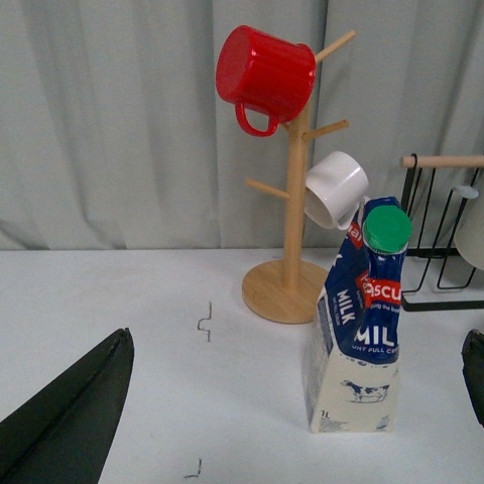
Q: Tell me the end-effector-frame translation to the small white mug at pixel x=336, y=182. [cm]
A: 8 to the right / 9 down / 35 forward
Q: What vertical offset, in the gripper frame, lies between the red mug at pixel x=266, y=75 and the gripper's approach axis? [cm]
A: 3 up
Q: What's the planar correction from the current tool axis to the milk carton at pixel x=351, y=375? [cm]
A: 6 to the right / 16 down
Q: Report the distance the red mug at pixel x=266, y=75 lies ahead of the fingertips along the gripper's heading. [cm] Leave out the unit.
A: 29
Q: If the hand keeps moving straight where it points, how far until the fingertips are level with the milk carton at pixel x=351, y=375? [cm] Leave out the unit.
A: 13
